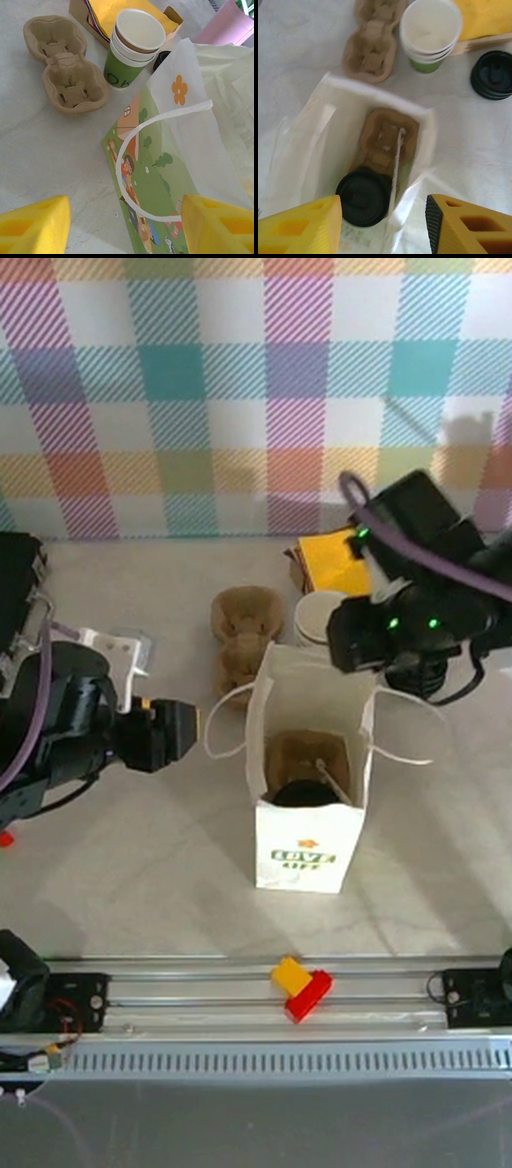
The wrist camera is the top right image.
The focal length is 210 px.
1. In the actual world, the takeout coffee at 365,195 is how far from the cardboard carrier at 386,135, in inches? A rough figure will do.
about 6 inches
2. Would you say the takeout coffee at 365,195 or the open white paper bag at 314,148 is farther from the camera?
the takeout coffee
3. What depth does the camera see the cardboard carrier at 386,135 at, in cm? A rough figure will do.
about 44 centimetres
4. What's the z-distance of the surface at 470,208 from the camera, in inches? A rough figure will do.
about 3 inches
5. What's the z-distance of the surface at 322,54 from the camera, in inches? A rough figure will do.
about 19 inches
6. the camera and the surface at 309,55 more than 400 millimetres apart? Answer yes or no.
yes
